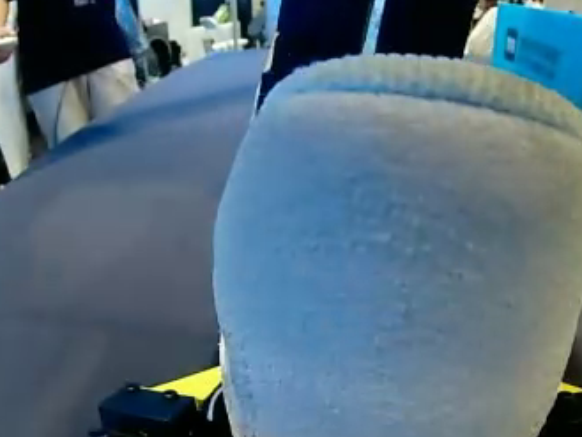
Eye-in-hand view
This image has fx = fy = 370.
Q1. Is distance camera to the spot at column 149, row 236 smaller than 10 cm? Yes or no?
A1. no

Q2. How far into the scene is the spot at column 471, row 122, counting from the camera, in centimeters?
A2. 4.5

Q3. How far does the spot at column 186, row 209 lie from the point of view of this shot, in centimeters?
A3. 25.4

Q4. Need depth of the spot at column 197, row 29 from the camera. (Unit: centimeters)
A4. 417.4

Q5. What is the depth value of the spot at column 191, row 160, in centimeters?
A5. 32.3

